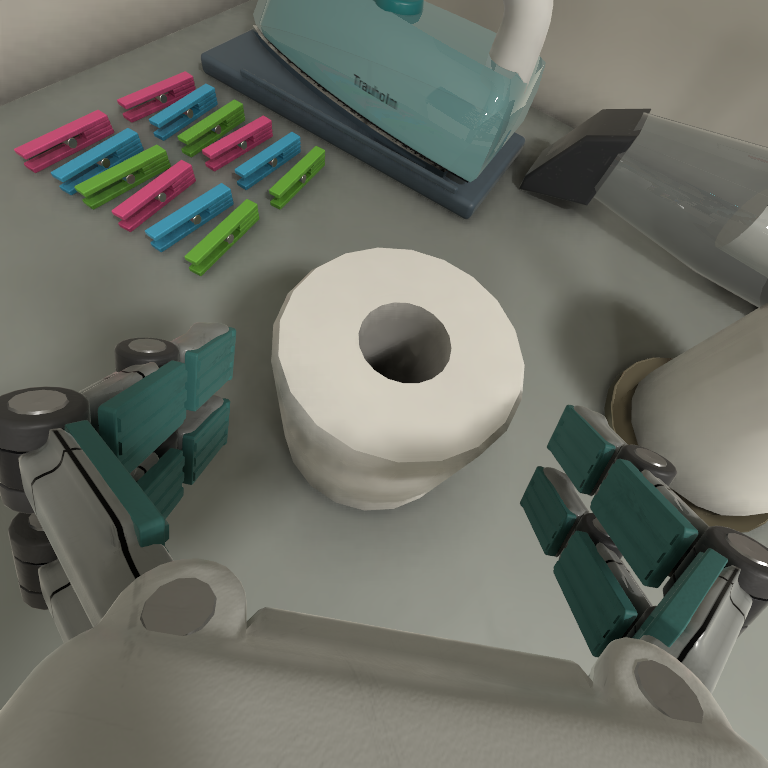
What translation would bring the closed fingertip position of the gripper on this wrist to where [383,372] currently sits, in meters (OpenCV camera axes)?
(-0.003, -0.022, 0.083)

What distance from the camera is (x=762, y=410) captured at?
194 mm

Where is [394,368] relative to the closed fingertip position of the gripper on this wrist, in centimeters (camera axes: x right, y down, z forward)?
(0.3, -2.4, 7.6)

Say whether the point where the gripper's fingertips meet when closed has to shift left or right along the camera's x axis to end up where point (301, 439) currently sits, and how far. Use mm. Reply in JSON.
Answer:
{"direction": "left", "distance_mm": 38}

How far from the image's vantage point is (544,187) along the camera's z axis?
0.369 m

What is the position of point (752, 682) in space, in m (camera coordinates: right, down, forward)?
(0.210, 0.170, 0.222)

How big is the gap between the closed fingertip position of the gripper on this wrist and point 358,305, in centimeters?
5.4

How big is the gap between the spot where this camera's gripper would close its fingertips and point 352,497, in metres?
0.069

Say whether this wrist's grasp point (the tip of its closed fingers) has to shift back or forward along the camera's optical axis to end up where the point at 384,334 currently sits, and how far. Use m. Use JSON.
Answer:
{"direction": "forward", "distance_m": 0.046}

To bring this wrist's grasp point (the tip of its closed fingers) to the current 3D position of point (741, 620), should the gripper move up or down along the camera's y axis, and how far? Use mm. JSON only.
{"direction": "down", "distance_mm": 29}

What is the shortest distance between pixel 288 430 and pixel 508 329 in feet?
0.360

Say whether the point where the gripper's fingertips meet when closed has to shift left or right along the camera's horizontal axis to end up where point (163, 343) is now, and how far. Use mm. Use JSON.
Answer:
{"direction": "left", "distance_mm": 63}

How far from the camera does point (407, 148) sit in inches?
13.52

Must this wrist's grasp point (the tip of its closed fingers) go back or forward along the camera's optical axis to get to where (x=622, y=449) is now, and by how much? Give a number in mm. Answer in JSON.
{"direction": "back", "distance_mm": 31}

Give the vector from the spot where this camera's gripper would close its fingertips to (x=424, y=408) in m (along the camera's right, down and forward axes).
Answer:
(0.013, -0.005, 0.003)

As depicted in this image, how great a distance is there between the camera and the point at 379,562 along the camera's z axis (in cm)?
21.7

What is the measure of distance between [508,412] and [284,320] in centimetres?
9.8

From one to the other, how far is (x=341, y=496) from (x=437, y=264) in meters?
0.126

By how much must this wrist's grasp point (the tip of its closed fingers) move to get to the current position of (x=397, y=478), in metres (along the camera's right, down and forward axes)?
(0.002, 0.022, 0.003)

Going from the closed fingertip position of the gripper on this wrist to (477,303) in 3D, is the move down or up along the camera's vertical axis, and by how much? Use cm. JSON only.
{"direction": "up", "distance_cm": 5.2}
